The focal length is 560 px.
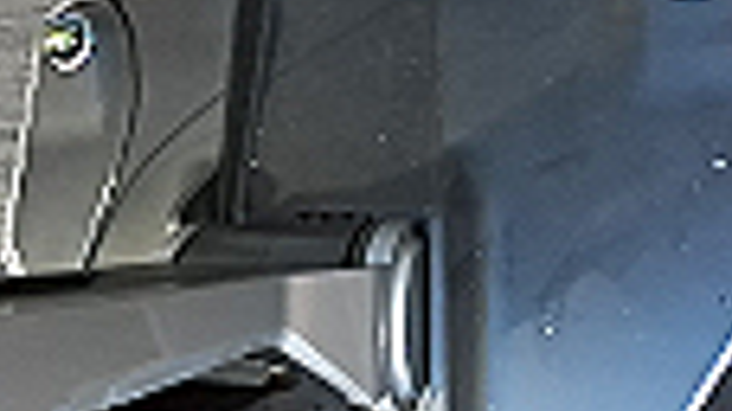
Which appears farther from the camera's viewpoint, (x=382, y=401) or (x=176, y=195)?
(x=176, y=195)

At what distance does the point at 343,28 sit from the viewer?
499mm

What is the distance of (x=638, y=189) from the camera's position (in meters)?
0.357

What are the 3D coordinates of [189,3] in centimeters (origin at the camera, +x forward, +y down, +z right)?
(51.5, -18.3, -15.9)

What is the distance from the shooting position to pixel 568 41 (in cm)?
39.1

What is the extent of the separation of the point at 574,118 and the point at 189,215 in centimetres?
31.1

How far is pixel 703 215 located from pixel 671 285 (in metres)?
0.049

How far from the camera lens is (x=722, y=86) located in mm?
350

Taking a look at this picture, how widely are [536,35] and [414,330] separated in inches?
9.03

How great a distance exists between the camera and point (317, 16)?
1.682 feet

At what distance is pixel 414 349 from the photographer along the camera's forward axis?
0.348m

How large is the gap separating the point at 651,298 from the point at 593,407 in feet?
0.252

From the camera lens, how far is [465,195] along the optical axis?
1.307ft

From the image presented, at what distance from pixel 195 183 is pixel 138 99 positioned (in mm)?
106

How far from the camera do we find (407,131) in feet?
1.459

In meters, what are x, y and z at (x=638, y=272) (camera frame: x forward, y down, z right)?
(0.347, 0.043, 0.174)

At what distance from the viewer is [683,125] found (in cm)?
35.5

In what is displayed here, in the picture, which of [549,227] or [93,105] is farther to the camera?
[93,105]

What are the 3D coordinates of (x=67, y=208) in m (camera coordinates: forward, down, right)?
(0.520, 0.003, -0.269)

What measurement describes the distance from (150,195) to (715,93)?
17.26 inches
